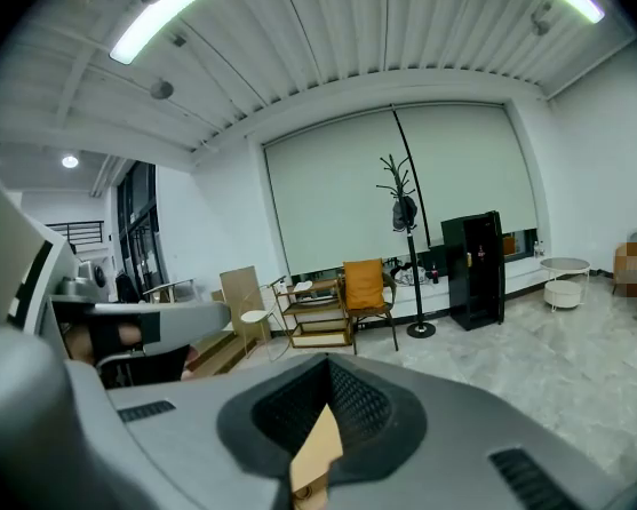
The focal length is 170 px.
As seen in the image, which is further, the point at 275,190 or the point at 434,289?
the point at 275,190

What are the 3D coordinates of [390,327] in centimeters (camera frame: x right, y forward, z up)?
(80.6, 174.5, -81.1)

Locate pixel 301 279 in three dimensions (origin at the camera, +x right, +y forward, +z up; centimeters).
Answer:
(-23.3, 231.4, -33.2)

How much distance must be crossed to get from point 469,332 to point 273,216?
2.488 metres

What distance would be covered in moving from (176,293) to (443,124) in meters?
4.620

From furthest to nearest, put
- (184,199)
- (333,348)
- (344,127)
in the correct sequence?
1. (184,199)
2. (344,127)
3. (333,348)

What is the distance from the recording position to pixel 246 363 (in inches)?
63.29

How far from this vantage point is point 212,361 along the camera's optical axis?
5.017 feet

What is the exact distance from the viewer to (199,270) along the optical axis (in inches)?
94.01

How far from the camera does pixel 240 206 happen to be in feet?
6.885

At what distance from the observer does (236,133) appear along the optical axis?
75.11 inches

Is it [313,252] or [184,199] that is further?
[184,199]

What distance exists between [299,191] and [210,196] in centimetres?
129.7

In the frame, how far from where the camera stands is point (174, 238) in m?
2.522

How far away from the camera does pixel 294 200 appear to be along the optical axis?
212.4 cm

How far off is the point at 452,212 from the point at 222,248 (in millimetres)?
2927

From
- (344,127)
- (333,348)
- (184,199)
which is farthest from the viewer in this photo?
(184,199)

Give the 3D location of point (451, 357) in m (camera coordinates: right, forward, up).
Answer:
(1.035, 1.002, -0.789)

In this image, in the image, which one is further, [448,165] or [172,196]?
[172,196]

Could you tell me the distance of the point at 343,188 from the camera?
1.950 metres

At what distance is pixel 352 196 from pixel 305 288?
1168 mm

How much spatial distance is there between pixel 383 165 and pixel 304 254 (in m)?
1.420

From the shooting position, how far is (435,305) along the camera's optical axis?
1.611 meters
